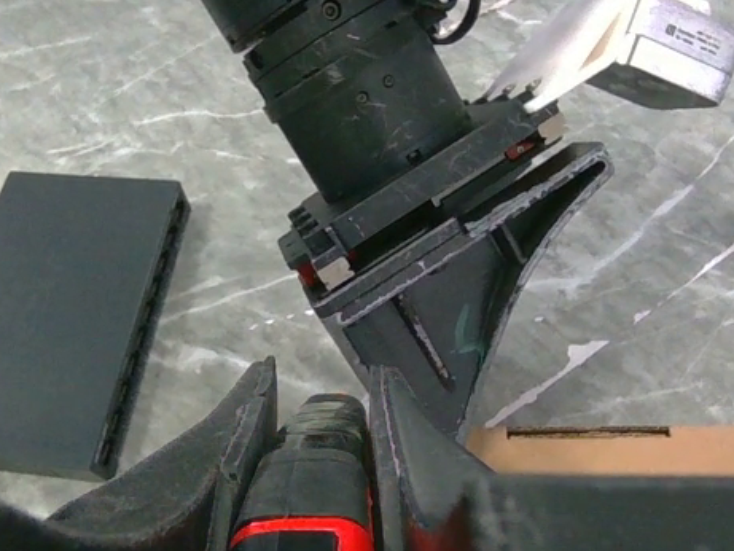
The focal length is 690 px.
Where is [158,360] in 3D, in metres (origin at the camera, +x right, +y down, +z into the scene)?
(-0.106, 0.043, 0.347)

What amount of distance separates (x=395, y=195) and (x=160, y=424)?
19.1 centimetres

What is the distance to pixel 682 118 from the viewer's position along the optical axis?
0.409 m

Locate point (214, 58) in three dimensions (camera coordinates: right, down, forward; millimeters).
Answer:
(-101, -143, 458)

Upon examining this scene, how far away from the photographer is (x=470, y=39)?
0.454 metres

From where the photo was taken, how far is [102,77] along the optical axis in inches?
17.87

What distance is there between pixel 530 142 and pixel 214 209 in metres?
0.226

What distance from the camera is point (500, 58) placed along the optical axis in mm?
443

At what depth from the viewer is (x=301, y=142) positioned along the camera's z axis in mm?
219

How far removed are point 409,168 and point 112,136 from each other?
0.280 metres

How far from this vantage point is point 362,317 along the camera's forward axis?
0.213 metres

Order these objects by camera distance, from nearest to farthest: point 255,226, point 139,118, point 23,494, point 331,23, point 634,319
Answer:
point 331,23 → point 23,494 → point 634,319 → point 255,226 → point 139,118

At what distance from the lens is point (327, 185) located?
0.224m

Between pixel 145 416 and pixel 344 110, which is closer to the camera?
pixel 344 110

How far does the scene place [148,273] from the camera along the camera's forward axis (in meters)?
0.345

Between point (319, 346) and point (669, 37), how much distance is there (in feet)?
0.677

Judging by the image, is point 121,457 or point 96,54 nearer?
point 121,457

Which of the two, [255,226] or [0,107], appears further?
[0,107]

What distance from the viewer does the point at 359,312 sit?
20.3 centimetres

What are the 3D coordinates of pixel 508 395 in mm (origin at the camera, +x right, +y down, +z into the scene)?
(67, 57, 327)

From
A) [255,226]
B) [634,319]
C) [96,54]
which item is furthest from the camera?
[96,54]

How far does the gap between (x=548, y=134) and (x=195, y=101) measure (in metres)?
0.289

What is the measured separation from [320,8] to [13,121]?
0.320 metres
